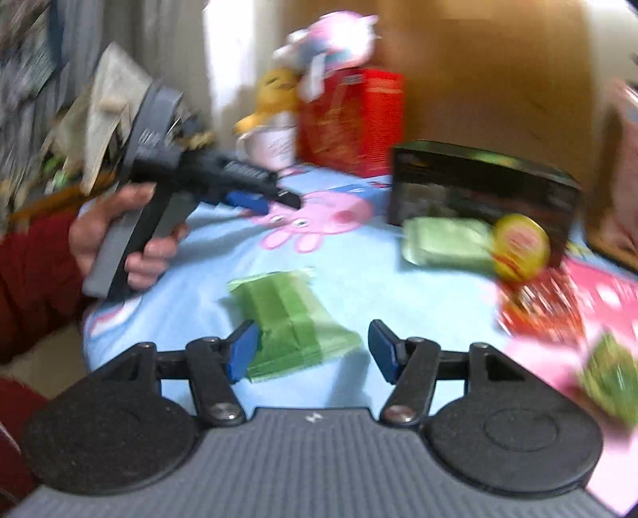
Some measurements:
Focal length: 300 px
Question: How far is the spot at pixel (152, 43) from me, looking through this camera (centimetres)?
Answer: That's 88.8 centimetres.

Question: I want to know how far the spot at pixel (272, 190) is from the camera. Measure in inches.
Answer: It's 9.8 inches away.

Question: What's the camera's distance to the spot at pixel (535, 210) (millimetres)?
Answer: 210 millimetres.

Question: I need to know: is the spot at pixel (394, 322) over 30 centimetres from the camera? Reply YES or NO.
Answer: NO

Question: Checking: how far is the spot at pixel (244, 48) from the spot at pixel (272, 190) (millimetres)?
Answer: The distance is about 785 millimetres.

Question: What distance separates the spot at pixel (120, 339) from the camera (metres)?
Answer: It's 0.182 metres away.

